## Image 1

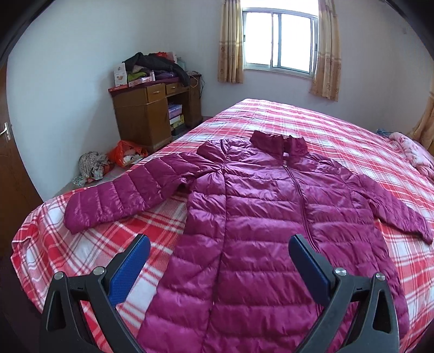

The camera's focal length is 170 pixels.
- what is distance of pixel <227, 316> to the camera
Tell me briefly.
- That's 151 mm.
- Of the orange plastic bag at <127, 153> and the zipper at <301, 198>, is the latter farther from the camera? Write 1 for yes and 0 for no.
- 0
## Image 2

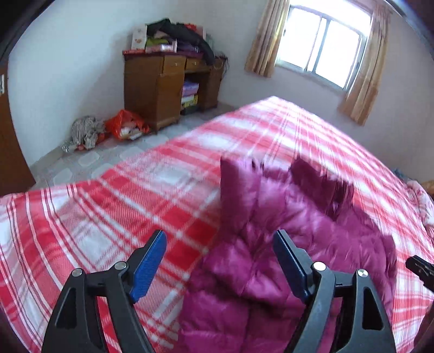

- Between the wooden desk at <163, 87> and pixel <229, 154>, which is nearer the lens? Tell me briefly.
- Looks like pixel <229, 154>.
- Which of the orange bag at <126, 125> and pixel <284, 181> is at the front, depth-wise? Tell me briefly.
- Pixel <284, 181> is closest.
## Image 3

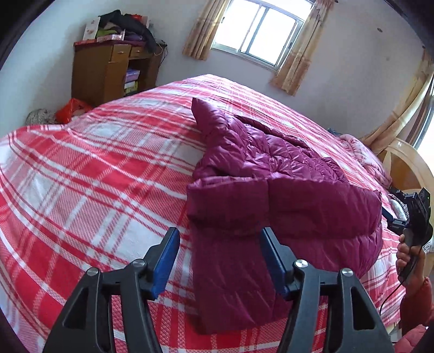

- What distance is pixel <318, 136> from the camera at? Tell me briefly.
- Somewhere near 804 mm.
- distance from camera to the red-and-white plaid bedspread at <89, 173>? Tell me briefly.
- 153 mm from the camera.
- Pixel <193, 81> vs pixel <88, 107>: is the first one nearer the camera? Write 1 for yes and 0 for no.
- 1
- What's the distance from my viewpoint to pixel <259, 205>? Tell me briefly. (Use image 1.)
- About 273 mm from the camera.
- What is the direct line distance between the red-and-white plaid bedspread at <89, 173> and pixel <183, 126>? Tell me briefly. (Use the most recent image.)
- The distance is about 201 mm.
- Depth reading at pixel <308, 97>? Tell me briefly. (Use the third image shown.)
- Depth: 1775 mm.
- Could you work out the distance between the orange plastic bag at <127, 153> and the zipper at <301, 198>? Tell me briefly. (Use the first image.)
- Somewhere around 1637 mm.
